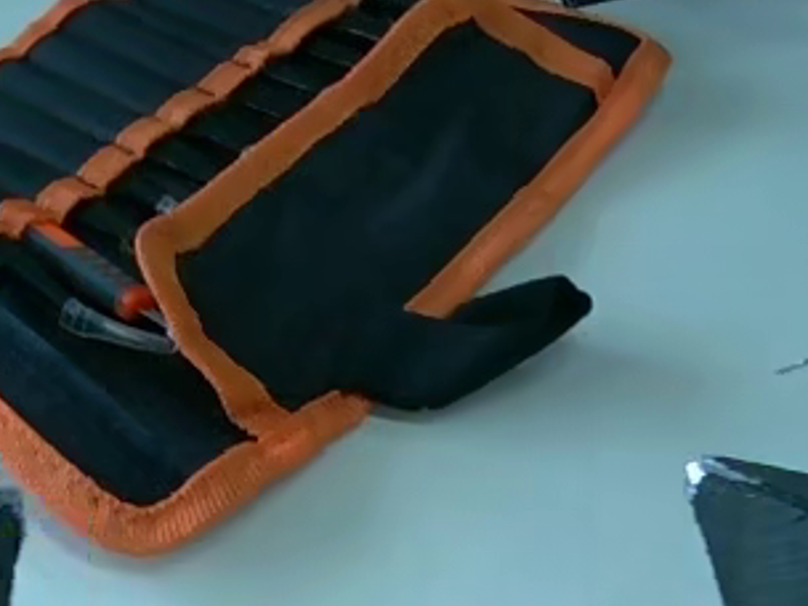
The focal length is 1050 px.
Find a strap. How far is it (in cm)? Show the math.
Pixel: (421, 362)
Edge pixels: (349, 375), (572, 325)
Size in the image = sqrt((572 - 349)^2 + (375 - 325)^2) = 229 px
Physical size: about 4.5 cm
Depth = focal length * physical size / size in the image = 1050 * 4.5 / 229 = 20.6 cm
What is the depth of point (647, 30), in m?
0.288
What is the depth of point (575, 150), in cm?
25.1
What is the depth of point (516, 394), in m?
0.208
